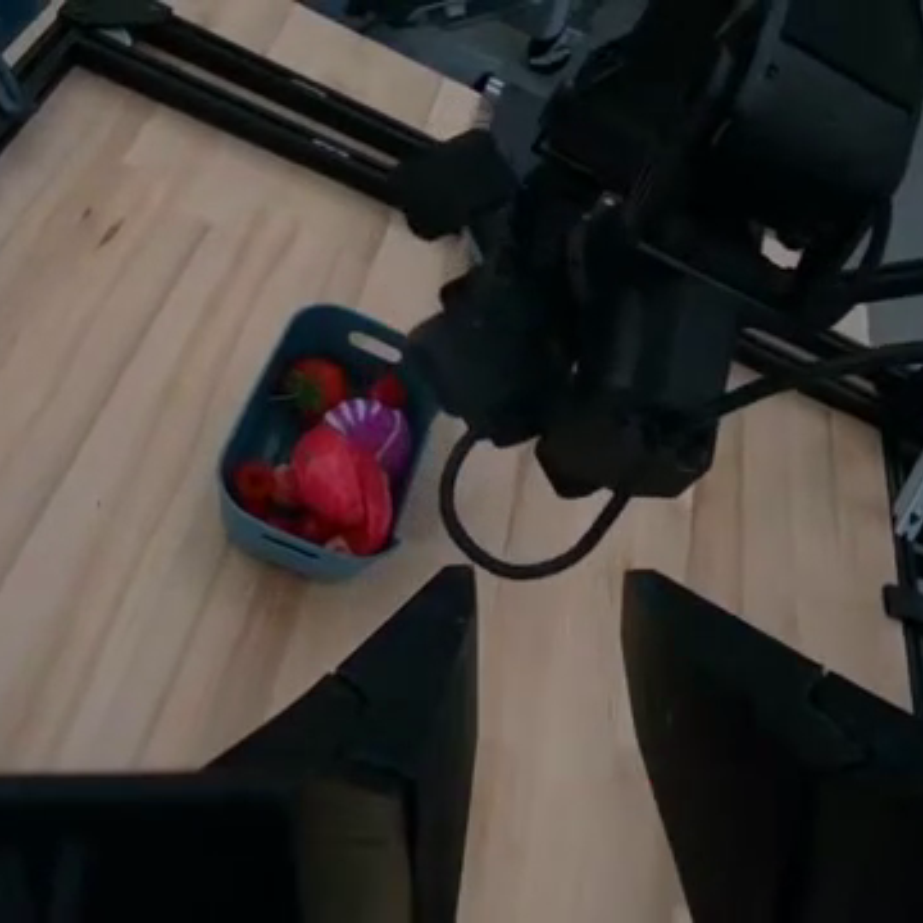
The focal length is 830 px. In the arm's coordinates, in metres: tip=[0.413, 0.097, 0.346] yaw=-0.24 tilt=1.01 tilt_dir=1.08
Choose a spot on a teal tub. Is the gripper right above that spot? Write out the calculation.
Teal tub: at (273, 521)
Where the gripper would land: (221, 920)
Error right in the picture ≈ -0.009 m, ignoring height (the point only appears right of the landing spot because of the viewpoint)
Error up in the picture ≈ 0.190 m
Picture right, in the arm's axes = (cos(yaw), sin(yaw)) = (cos(-0.24), sin(-0.24)) = (0.971, -0.238)
Picture up, in the arm's axes = (-sin(yaw), cos(yaw)) = (0.238, 0.971)
Move = error right * picture right + error up * picture up = -0.009 * (0.971, -0.238) + 0.190 * (0.238, 0.971) = (0.036, 0.187) m
Goal = tip + move = (0.413, 0.097) + (0.036, 0.187) = (0.449, 0.284) m
Length of the move = sqrt(0.036^2 + 0.187^2) = 0.190 m
Lined up (within 0.02 m)? 0.190 >= 0.02, so no
